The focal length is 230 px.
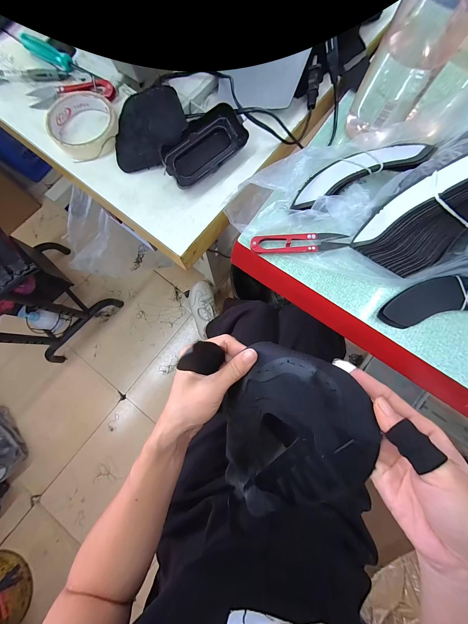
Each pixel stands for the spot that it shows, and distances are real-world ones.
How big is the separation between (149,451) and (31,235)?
4.368ft

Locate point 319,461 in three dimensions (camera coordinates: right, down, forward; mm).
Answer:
(86, 152, 237)

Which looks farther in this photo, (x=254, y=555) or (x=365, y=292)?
(x=254, y=555)

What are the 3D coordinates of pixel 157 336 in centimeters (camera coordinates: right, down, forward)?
(-34.3, 11.0, 104.4)

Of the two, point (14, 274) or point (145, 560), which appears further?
point (14, 274)

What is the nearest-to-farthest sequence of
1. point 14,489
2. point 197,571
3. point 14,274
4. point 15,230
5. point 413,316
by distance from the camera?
point 413,316 < point 197,571 < point 14,274 < point 14,489 < point 15,230

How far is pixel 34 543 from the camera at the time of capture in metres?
0.916

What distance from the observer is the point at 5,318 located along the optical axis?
693mm

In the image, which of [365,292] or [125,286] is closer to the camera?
[365,292]

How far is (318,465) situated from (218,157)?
0.378 m

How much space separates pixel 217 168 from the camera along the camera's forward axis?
29.9 centimetres

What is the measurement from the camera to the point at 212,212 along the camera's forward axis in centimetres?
28.9

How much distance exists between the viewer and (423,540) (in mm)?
183

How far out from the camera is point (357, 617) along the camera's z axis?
33.1 cm

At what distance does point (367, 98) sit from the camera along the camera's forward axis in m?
0.268

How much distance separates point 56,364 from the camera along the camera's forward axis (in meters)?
1.007

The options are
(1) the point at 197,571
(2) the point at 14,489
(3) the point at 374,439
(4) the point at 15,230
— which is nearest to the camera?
(3) the point at 374,439

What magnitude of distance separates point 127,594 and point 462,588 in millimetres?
316

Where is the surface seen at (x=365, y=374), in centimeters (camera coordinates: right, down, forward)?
(13.1, 6.3, 23.3)

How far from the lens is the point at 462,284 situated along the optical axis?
272mm

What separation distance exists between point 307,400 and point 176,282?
37.59 inches

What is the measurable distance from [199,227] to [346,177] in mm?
192

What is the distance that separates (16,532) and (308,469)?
133.1 cm
